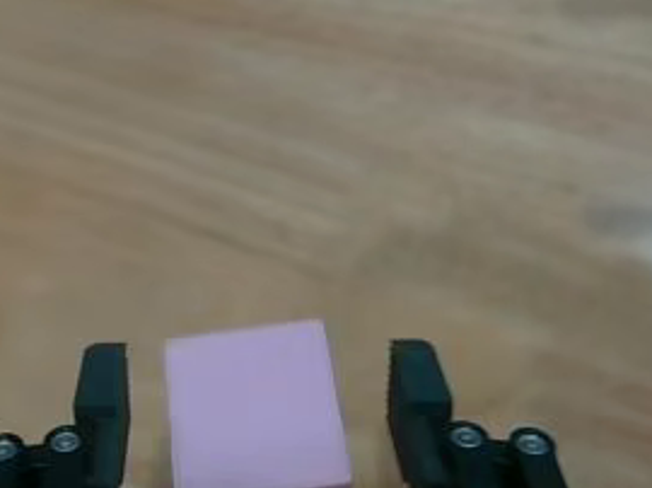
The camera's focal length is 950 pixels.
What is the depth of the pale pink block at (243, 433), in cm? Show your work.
True size: about 2.9 cm
Edge pixels: (173, 442), (341, 421)
Size in pixels = sqrt((341 - 173)^2 + (442 - 421)^2) = 169 px
Distance = focal length * true size / size in pixels = 950 * 2.9 / 169 = 16.3 cm
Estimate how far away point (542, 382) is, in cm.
25.0
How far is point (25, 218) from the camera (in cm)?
30.1
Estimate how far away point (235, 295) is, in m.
0.276
